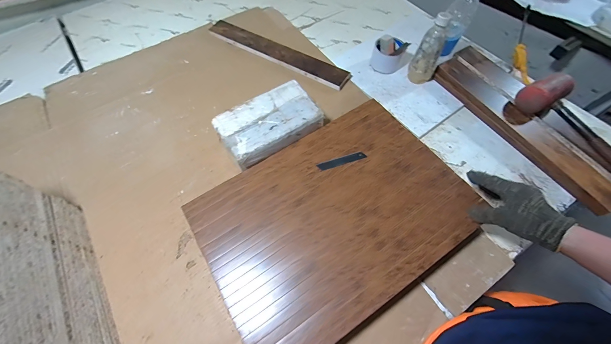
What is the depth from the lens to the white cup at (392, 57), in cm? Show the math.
Opposite edges: (395, 37), (381, 73)
Real size across the view ~ 10.4 cm
Size in pixels = sqrt((395 - 381)**2 + (73 - 37)**2) = 39 px
Focal length ~ 260 px
Distance from the camera = focal length * real size / size in pixels = 260 * 10.4 / 39 = 69.3 cm
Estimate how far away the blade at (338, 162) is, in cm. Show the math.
Opposite edges: (318, 168), (365, 154)
Real size across the view ~ 9.8 cm
Size in pixels = sqrt((365 - 318)**2 + (168 - 154)**2) = 49 px
Distance from the camera = focal length * real size / size in pixels = 260 * 9.8 / 49 = 52.0 cm
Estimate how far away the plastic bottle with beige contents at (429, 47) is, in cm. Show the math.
Opposite edges: (446, 11), (413, 83)
Real size across the view ~ 19.4 cm
Size in pixels = sqrt((446 - 413)**2 + (83 - 11)**2) = 79 px
Distance from the camera = focal length * real size / size in pixels = 260 * 19.4 / 79 = 63.8 cm
